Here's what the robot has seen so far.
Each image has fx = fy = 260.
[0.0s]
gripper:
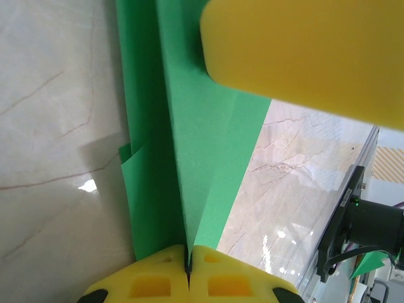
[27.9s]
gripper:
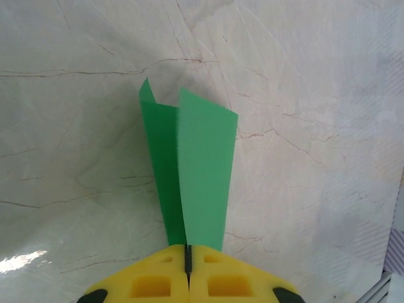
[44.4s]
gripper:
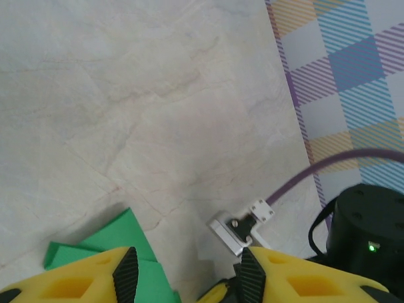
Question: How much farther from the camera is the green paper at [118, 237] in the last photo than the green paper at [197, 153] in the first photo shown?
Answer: 13.7 centimetres

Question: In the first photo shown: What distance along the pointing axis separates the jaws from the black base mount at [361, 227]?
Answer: 19.6 centimetres

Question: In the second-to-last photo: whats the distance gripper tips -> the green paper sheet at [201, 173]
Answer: 6.4 centimetres

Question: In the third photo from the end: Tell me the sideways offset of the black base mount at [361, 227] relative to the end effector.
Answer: 22.6 centimetres to the right

